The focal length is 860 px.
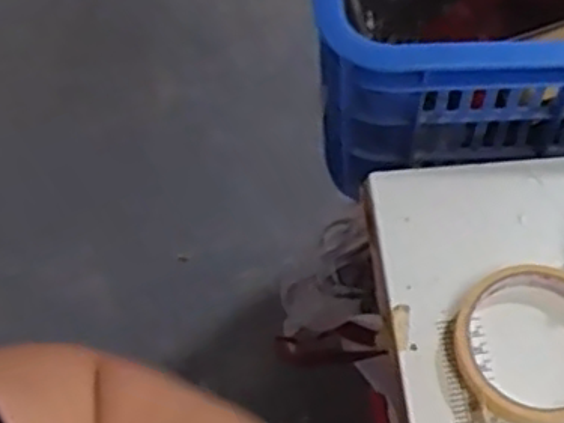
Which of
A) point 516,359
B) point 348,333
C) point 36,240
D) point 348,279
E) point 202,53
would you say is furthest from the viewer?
point 202,53

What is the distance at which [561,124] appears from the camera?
22.28 inches

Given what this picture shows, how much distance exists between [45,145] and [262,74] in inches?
13.89

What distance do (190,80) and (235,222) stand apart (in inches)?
11.65

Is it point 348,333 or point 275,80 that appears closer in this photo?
point 348,333

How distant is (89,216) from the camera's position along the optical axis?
131.1cm

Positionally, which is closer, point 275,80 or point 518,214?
point 518,214

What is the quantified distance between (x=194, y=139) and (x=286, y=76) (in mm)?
181

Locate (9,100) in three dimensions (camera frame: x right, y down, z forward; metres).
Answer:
(-0.427, -0.175, 1.429)

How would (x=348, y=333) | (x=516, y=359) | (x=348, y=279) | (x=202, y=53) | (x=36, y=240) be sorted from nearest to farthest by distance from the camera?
(x=516, y=359) < (x=348, y=333) < (x=348, y=279) < (x=36, y=240) < (x=202, y=53)

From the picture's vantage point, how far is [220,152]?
4.401ft

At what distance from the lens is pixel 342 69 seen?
0.506 metres

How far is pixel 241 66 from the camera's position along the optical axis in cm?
144.4

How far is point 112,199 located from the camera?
4.299 ft

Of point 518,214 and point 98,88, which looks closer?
point 518,214

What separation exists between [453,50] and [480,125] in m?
0.088

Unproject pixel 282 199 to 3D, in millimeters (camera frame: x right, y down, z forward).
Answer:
(1, -17, 1269)

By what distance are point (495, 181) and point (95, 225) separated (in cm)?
89.4

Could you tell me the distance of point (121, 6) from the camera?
150.1 cm

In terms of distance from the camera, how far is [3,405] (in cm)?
34.1

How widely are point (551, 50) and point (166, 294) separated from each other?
0.898 metres

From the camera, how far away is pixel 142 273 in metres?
1.301

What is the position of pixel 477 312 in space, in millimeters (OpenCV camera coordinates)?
(108, 56, 464)
